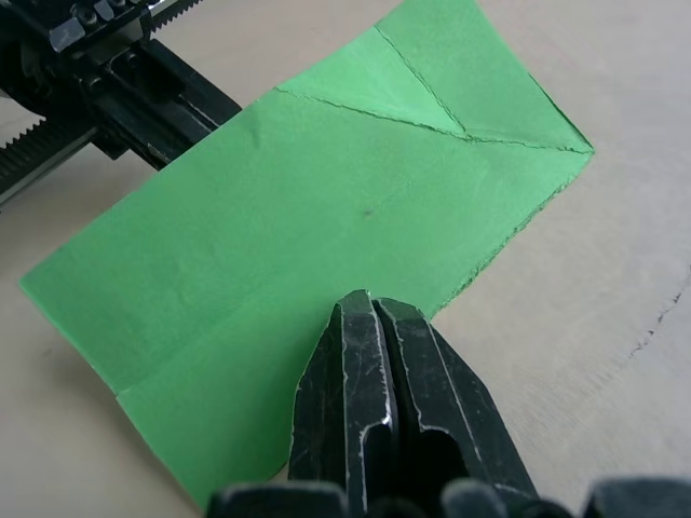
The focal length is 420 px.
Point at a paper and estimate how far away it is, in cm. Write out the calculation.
Pixel: (382, 173)
Edges: (118, 399), (526, 72)
Apparent size = √((526 - 118)² + (399 - 72)²) = 523 px
Real size ≈ 15.8 cm
Depth = focal length · real size / apparent size = 420 · 15.8 / 523 = 12.7 cm
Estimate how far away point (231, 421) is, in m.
0.09
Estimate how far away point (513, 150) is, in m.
0.13
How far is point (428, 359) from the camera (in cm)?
6.9
